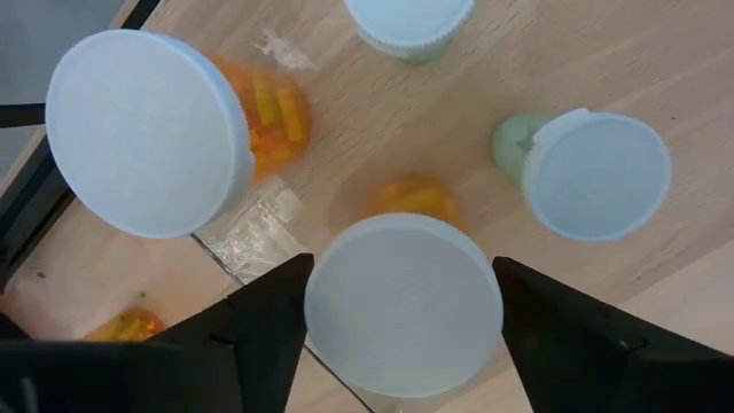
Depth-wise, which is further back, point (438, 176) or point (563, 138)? Point (438, 176) is further away.
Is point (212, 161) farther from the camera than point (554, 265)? no
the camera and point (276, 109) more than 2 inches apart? yes
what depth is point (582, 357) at Point (582, 357) sits about 2.6 inches away.
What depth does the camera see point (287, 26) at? 5.1 inches, roughly.
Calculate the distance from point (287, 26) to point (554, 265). Close to 5.2 inches.
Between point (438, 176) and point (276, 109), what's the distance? Estimated: 2.5 inches.
